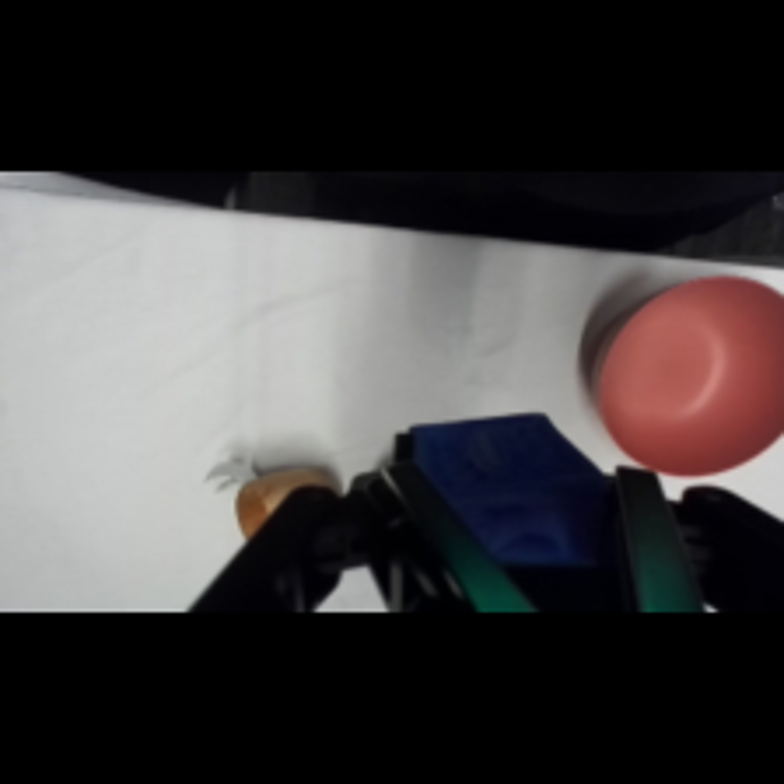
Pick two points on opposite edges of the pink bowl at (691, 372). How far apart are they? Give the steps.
Real size ≈ 17.2 cm
Opposite edges: (686, 281), (686, 474)
Size in the image = 474 − 281 = 193 px
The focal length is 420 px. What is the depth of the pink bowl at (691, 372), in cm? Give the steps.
Depth = focal length × real size / size in the image = 420 × 17.2 / 193 = 37.4 cm
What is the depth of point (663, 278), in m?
0.40
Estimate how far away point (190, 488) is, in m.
0.47
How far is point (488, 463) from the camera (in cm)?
13.3
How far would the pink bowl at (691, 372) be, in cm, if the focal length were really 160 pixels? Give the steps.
Depth = focal length × real size / size in the image = 160 × 17.2 / 193 = 14.3 cm
